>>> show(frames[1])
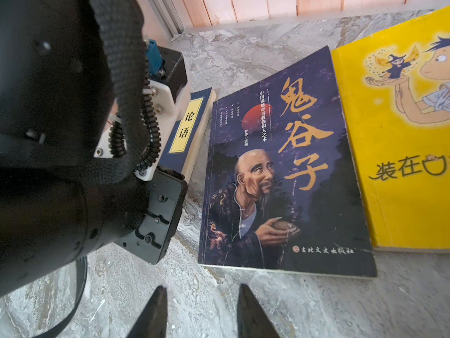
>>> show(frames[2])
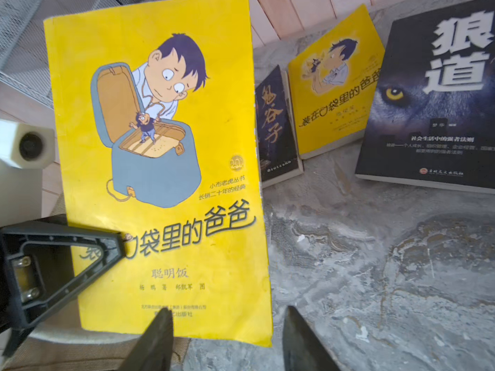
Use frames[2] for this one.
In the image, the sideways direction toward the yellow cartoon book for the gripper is left.
